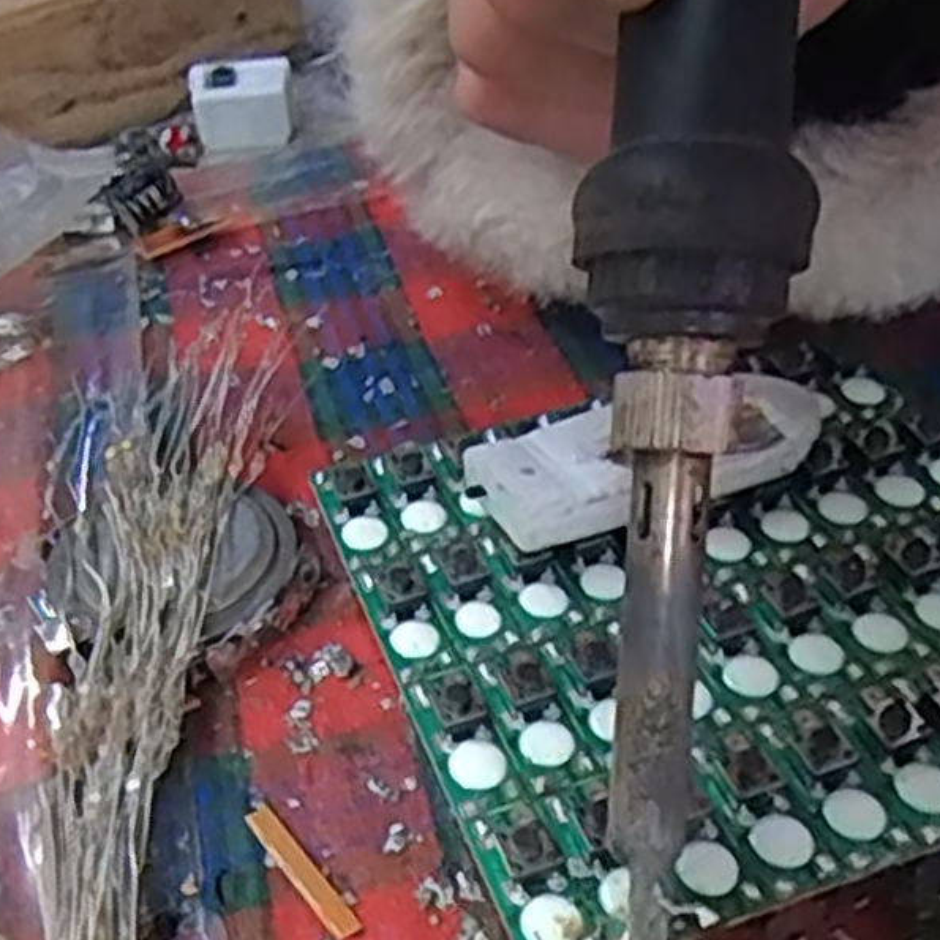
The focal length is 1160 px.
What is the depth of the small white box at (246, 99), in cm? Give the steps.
Edges: (190, 105), (291, 105)
Physical size ~ 2.7 cm
Size in pixels = 291 - 190 = 101 px
Depth = focal length * physical size / size in pixels = 1160 * 2.7 / 101 = 31.0 cm
